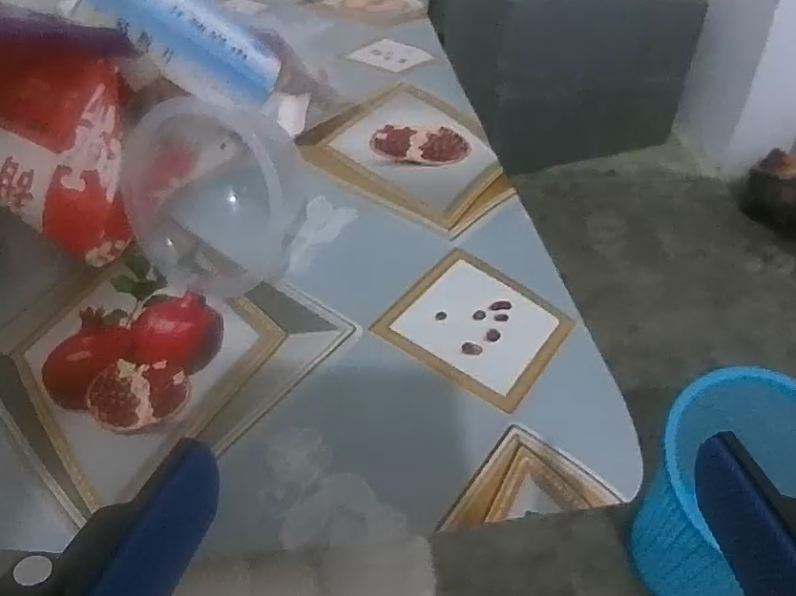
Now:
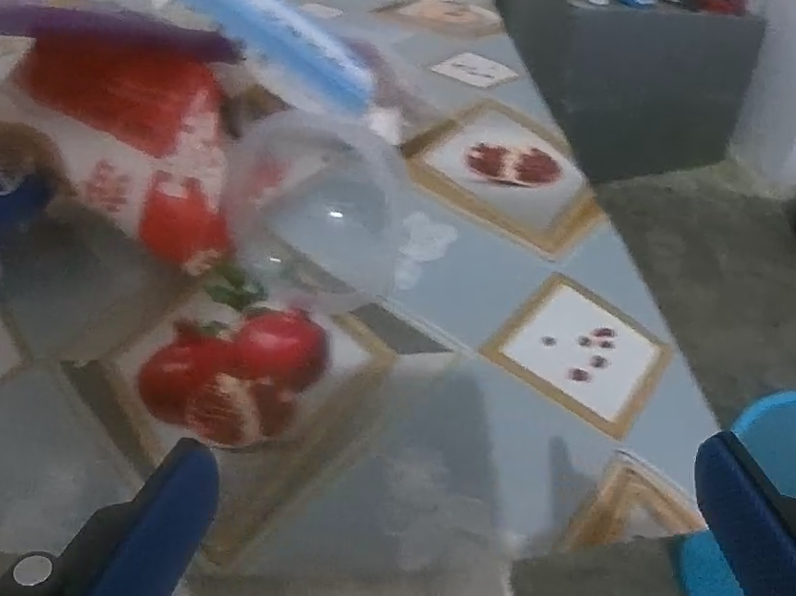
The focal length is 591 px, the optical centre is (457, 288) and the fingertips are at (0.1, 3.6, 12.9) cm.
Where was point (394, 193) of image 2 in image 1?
[273, 173]
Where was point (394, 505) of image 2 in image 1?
[278, 484]
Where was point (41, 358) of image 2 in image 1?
out of view
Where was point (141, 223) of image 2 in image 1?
[44, 217]
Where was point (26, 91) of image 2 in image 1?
out of view
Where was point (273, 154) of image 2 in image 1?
[173, 144]
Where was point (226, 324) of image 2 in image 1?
[127, 312]
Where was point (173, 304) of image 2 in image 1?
[79, 296]
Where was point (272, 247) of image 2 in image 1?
[174, 236]
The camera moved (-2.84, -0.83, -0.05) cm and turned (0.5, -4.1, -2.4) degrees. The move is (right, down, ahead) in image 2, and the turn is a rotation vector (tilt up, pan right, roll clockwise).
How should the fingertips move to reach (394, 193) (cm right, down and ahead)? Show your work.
In image 1: (273, 173)
Lens distortion: too large to triangulate
Estimated depth ≈ 22.0 cm
Right of the camera = (x − centre x) × depth ÷ focal length = (394 − 457) × 22.0 ÷ 591 = -2.3 cm
Down from the camera = (y − centre y) × depth ÷ focal length = (193 − 288) × 22.0 ÷ 591 = -3.5 cm
Offset = (right, down, depth) − fingertips = (-2.3, -3.5, 22.0) − (0.1, 3.6, 12.9) = (-2.4, -7.1, 9.1) cm
Between the fingers? no
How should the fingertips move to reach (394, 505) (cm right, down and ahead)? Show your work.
In image 1: (278, 484)
Lens distortion: too large to triangulate
Estimated depth ≈ 18.8 cm
Right of the camera ≈ -2.1 cm
Down from the camera ≈ 7.3 cm
Offset = (right, down, depth) − fingertips = (-2.1, 7.3, 18.8) − (0.1, 3.6, 12.9) = (-2.2, 3.7, 5.9) cm
Between the fingers? no
